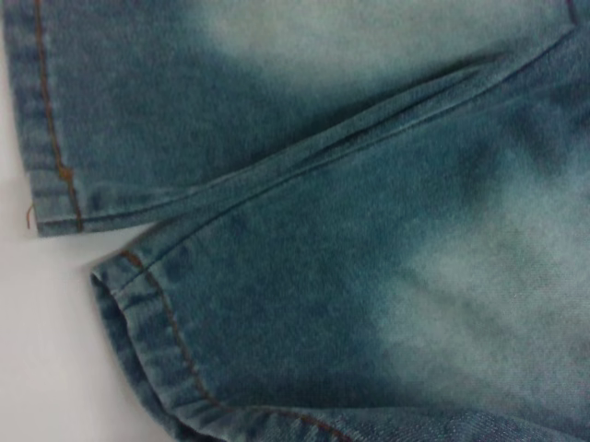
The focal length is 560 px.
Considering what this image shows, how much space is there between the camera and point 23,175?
0.23 meters

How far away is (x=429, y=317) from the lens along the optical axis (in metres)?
0.24

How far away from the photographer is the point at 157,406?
222mm

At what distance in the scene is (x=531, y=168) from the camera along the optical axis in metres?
0.26

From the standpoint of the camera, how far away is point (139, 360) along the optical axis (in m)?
0.22

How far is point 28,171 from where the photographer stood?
231 mm

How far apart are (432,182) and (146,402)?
0.15 meters

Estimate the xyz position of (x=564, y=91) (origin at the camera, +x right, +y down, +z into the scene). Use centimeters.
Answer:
(13.1, -6.3, 26.9)

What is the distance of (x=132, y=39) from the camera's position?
0.809ft

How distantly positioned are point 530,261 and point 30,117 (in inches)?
8.81

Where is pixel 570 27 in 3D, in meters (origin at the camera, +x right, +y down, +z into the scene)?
(0.136, -0.095, 0.273)

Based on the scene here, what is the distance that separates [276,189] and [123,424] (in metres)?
0.11

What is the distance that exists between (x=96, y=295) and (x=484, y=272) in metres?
0.17

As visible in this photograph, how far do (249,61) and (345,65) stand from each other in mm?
44

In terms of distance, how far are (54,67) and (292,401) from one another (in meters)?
0.17

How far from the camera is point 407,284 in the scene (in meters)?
0.24

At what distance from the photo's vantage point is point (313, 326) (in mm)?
235

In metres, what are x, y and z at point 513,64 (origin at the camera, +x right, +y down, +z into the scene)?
(0.105, -0.074, 0.265)
